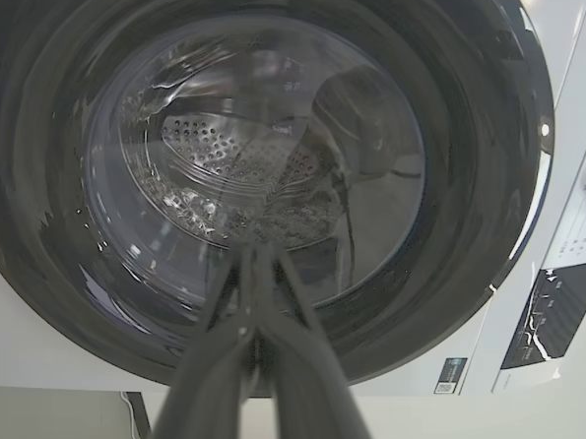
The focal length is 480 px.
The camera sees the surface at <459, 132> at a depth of 39.2cm.
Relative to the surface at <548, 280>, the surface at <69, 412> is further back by 57.2cm.
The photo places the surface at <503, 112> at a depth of 37.8cm.
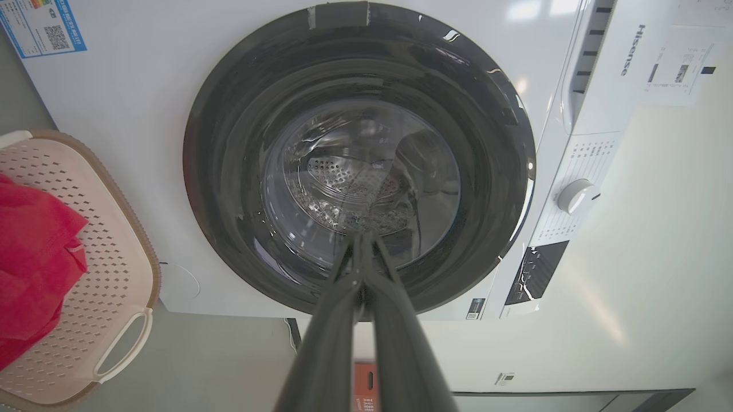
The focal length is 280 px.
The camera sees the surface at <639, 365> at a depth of 84.9cm.
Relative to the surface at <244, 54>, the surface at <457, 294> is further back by 16.7cm.
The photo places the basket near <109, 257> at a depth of 44.1cm.
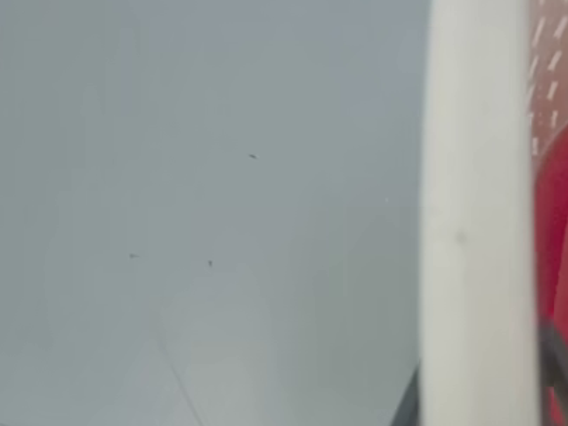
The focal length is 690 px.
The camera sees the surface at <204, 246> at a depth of 27.2cm.
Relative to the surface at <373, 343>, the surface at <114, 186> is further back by 3.8cm.
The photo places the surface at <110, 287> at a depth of 27.7cm.
